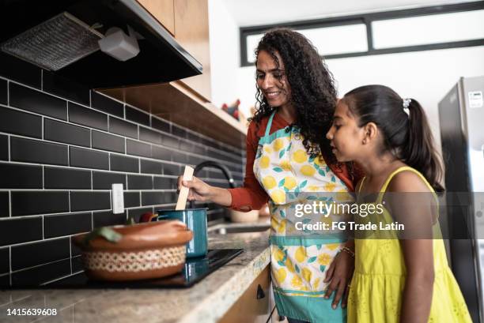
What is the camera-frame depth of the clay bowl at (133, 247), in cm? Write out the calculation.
Edges: (76, 245), (192, 233)
Physical span across the line of sight ≈ 20.8 cm
Span in pixels = √((192 - 76)² + (245 - 233)²) = 117 px
Focal length ≈ 410 px
Distance = focal length × physical span / span in pixels = 410 × 20.8 / 117 = 72.9 cm
